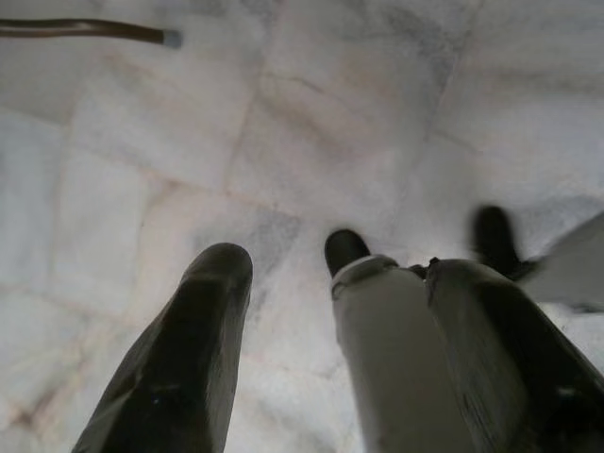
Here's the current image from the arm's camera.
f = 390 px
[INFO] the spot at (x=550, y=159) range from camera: 60 cm
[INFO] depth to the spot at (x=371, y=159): 61 cm
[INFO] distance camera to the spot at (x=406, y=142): 61 cm
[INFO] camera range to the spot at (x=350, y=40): 60 cm
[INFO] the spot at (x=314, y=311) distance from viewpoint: 63 cm
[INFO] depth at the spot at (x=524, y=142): 60 cm
